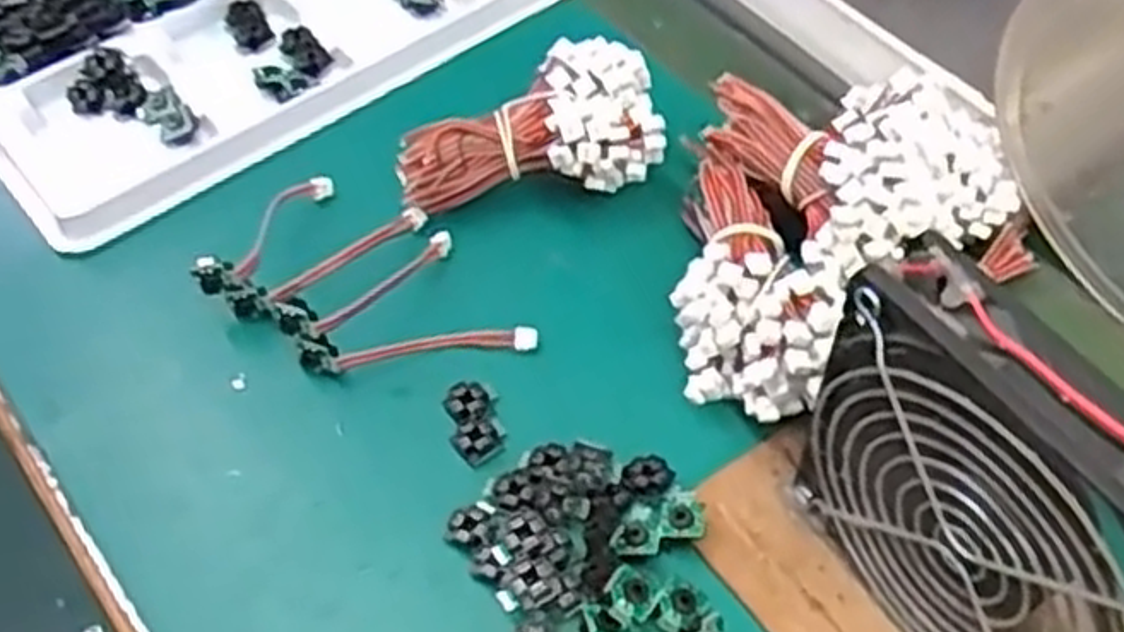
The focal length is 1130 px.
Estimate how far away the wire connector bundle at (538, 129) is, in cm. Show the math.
Edges: (397, 155), (665, 121)
Real size: about 10.8 cm
Size in the image = sqrt((665 - 397)^2 + (155 - 121)^2) = 270 px
Depth = focal length * real size / size in the image = 1130 * 10.8 / 270 = 45.2 cm
